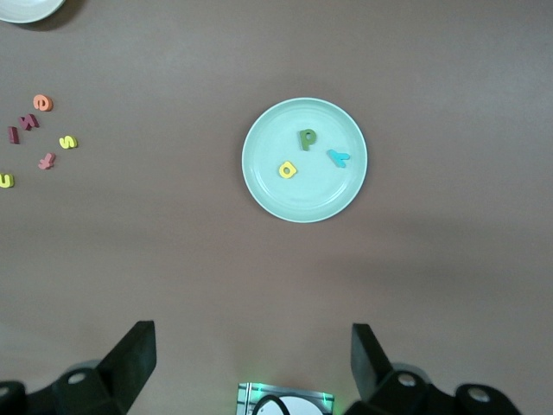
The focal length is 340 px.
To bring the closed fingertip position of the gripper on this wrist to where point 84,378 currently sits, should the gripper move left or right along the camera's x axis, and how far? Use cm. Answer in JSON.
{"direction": "left", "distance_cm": 5.1}

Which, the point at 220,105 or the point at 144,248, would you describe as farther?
the point at 144,248

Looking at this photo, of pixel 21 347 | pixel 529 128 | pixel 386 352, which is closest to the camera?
pixel 529 128

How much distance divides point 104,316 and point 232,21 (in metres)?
0.592

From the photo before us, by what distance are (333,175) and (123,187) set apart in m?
0.364

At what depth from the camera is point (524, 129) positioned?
525 millimetres

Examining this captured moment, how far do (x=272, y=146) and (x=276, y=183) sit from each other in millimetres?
62

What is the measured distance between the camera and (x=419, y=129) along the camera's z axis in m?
0.535

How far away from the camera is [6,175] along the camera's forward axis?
1.927 feet

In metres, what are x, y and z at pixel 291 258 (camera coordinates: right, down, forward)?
(0.023, 0.090, 0.604)

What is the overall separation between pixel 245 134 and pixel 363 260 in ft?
0.986

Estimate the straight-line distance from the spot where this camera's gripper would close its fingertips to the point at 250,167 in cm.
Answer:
40.6

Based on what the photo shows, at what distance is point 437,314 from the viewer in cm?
61.5

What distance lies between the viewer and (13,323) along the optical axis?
67.5 cm

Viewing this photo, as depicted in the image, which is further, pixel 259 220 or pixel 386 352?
pixel 386 352

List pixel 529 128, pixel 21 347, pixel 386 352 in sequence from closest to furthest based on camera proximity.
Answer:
1. pixel 529 128
2. pixel 386 352
3. pixel 21 347

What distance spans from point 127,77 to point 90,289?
403mm

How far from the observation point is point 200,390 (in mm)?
692

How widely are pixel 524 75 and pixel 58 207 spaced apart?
0.809 meters

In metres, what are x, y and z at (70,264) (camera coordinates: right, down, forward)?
(-0.398, 0.107, 0.633)

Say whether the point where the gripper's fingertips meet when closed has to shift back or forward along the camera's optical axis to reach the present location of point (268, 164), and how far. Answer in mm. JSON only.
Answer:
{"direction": "forward", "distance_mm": 392}

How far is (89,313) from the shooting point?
2.161 feet

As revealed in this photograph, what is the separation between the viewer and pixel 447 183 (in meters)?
0.554

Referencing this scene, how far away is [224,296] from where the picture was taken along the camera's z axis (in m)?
0.632

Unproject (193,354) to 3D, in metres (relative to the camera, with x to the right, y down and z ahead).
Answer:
(-0.171, 0.292, 0.669)

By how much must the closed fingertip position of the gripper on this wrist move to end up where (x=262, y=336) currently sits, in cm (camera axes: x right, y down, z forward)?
(-2.1, 18.9, 48.6)

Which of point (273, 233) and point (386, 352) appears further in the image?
point (386, 352)
